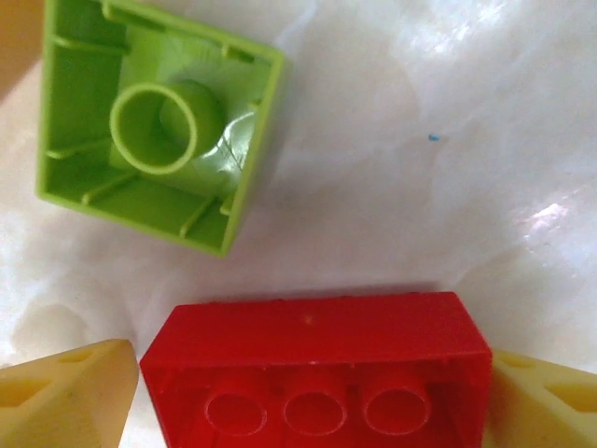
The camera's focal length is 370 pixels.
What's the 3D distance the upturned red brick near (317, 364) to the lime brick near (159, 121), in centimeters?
roughly 5.2 centimeters
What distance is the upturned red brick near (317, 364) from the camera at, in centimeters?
Around 6.5 centimeters.
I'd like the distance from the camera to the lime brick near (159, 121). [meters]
Approximately 0.066 meters.
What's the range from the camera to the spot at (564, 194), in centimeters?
The depth is 7.4 centimeters.
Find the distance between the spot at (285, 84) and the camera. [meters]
It's roughly 0.071 meters from the lens.
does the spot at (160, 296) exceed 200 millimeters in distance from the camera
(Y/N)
N
